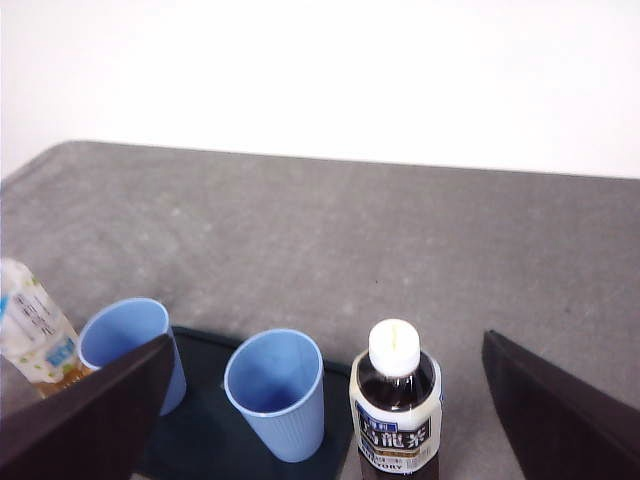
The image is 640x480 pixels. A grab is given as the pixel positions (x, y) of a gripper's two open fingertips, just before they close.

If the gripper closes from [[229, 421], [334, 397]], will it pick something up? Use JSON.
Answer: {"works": true}

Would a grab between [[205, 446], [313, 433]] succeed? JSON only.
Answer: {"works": false, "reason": "slips"}

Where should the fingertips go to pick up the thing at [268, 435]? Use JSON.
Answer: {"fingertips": [[229, 406], [327, 368]]}

